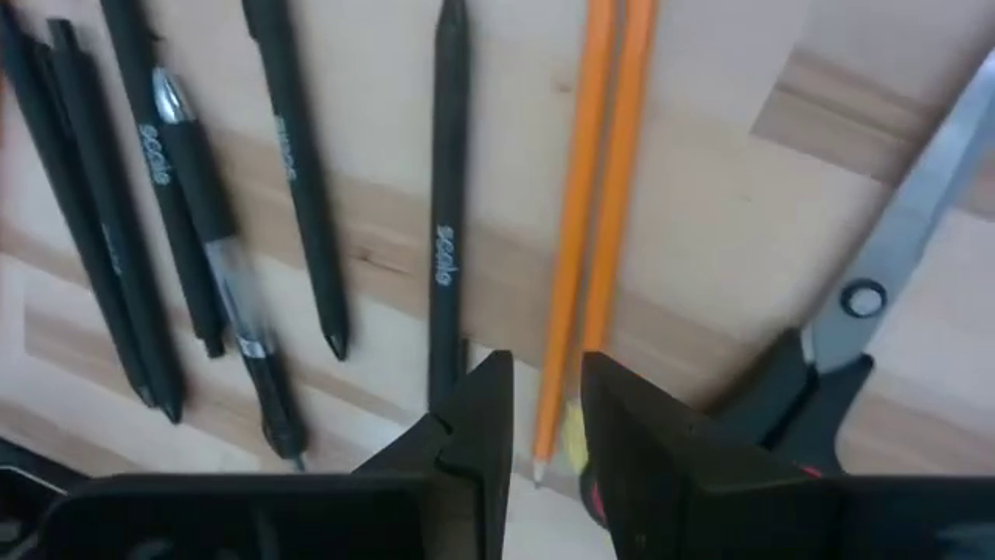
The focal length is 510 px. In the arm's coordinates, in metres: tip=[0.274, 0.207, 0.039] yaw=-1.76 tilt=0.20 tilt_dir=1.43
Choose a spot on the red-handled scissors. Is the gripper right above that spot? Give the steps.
Red-handled scissors: pixel (871, 296)
Where the gripper would land: (566, 286)
Gap right in the image: about 0.083 m
Gap up in the image: about 0.005 m
Image right, in the arm's axes = (cos(yaw), sin(yaw)) = (cos(-1.76), sin(-1.76)) = (-0.188, -0.982)
Image up, in the arm's axes = (-sin(yaw), cos(yaw)) = (0.982, -0.188)
Move = gap right * image right + gap up * image up = 0.083 * (-0.188, -0.982) + 0.005 * (0.982, -0.188) = (-0.011, -0.082) m
Goal = tip + move = (0.274, 0.207) + (-0.011, -0.082) = (0.263, 0.125) m
Distance to move = sqrt((-0.011)^2 + (-0.082)^2) = 0.083 m
Lined up (within 0.02 m)? 0.083 >= 0.02, so no
